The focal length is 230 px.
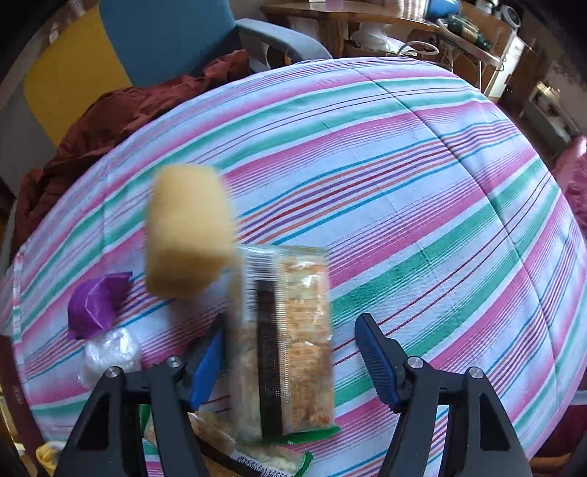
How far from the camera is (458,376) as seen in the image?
0.203 ft

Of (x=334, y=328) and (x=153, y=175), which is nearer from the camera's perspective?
(x=334, y=328)

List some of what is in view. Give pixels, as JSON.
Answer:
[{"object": "clear snack packet", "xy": [290, 341]}, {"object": "pale yellow roll", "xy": [187, 231]}, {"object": "purple wrapper", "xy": [95, 308]}, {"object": "clear plastic ball", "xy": [110, 352]}]

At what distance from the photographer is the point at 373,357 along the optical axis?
0.291 feet

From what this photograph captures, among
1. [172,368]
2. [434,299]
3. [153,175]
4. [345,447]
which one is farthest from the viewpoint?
[153,175]

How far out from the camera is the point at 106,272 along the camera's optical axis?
5.84 inches

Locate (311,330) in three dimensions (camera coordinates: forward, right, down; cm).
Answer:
(10.5, 0.9, 3.5)

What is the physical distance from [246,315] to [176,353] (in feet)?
0.23

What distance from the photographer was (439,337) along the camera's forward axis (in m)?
0.11

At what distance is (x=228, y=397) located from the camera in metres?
0.11

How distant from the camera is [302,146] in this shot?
0.543 feet

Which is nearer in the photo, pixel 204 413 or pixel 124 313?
pixel 204 413

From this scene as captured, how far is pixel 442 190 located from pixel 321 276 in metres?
0.12

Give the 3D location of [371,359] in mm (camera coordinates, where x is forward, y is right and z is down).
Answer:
(91, 36, 46)

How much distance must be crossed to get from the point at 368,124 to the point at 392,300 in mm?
151

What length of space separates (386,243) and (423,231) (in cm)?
3.0

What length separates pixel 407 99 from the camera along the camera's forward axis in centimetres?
18.2

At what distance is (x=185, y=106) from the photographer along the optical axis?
0.21 metres
